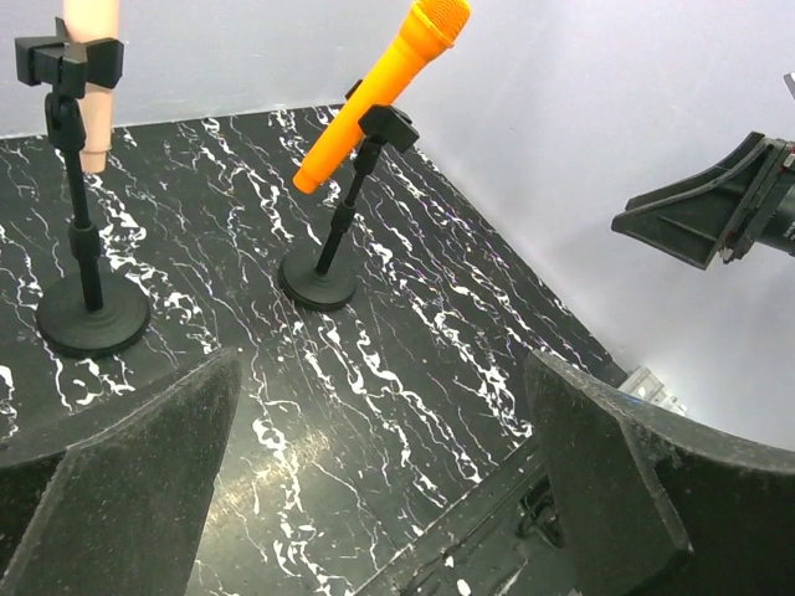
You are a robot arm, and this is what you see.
(1) What's the along-axis gap between the gripper tips and the orange microphone @ [385, 86], in centimetres? Roughly is fine. Return JSON.
Solution: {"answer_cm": 35}
